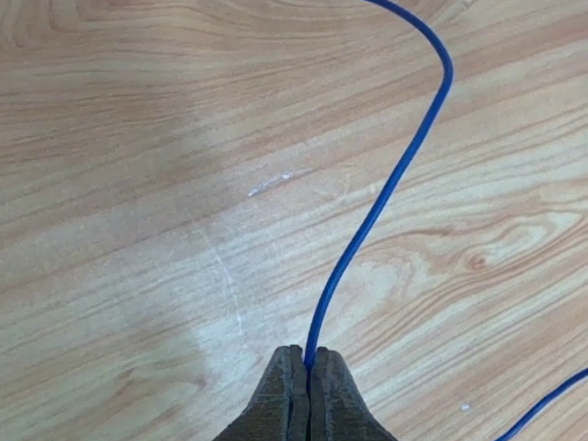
Question: Out of point [20, 63] and point [484, 434], which is closer in? Reply in plain English.
Answer: Depth-wise, of point [20, 63] and point [484, 434], the nearer is point [20, 63].

Question: How far is point [571, 351] from me, looking through this camera? Reply in plain English.
Answer: The estimated depth of point [571, 351] from the camera is 22.8 cm.

Question: camera to point [195, 252] distance pls
Reply in plain English.
Answer: The range from the camera to point [195, 252] is 18.3 cm.

Question: Give an estimate of the distance between point [20, 63] and point [484, 434]. Reply in plain English.
Answer: Measured in 3D, the distance from point [20, 63] to point [484, 434] is 15.6 cm.

Question: What's the z-distance of point [143, 120] from the camera? Reply in plain English.
Answer: From the look of it, point [143, 120] is 18.1 cm from the camera.

Question: How far into the scene is point [51, 312], counting from the camera? Reply in plain English.
Answer: The distance between the lens and point [51, 312] is 16.8 cm.

Question: How far from the camera would you say point [260, 154] is? Reply in plain English.
Answer: From where the picture was taken, point [260, 154] is about 19.2 cm away.

Question: how far apart point [143, 120] and point [51, 312]
Reply in plain English.
Answer: The real-world distance between point [143, 120] and point [51, 312] is approximately 5.0 cm.

